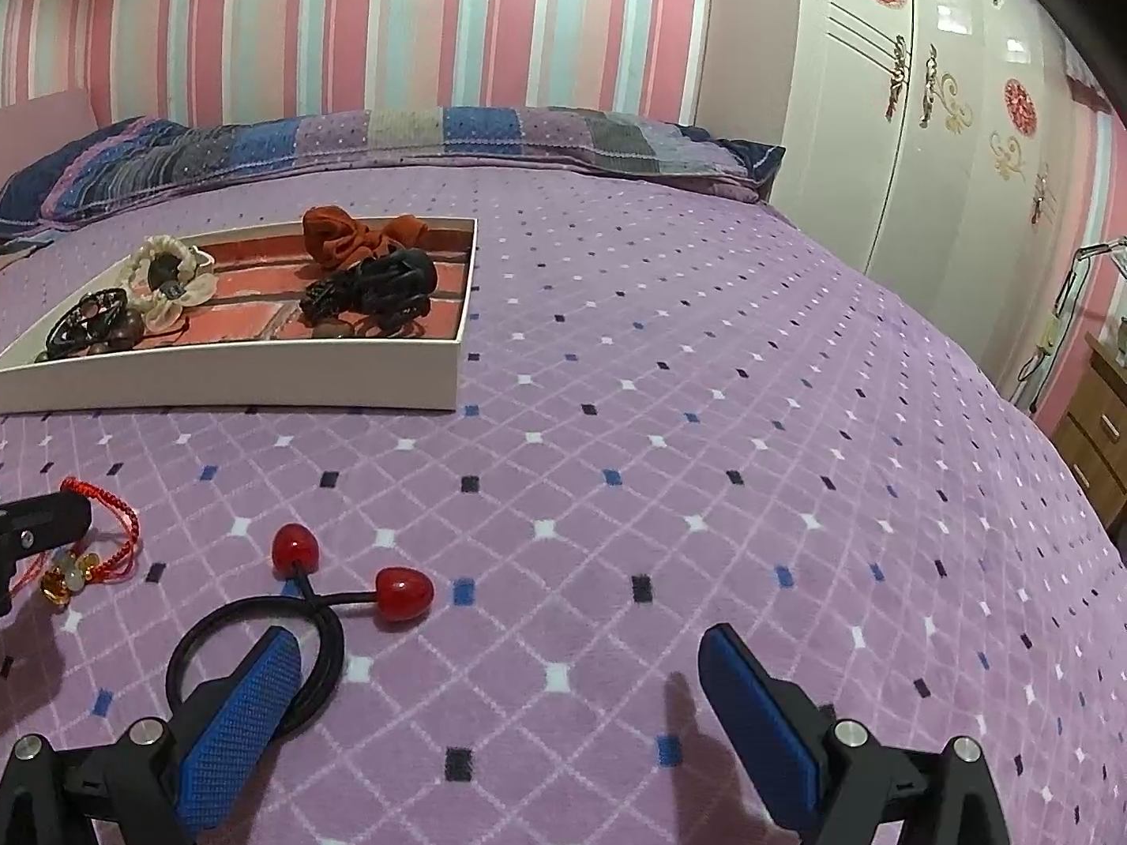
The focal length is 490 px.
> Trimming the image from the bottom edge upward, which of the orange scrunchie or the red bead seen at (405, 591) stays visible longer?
the orange scrunchie
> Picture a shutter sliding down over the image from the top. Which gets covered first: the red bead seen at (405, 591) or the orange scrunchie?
the orange scrunchie
